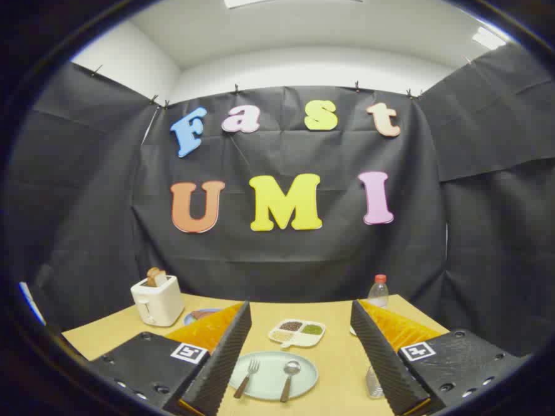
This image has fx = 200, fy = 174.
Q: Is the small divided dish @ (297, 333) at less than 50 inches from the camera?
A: Yes
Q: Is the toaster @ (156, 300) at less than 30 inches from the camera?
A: Yes
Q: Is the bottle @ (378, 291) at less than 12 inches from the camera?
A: No
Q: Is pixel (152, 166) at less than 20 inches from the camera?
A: No
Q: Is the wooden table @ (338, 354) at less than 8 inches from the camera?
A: No
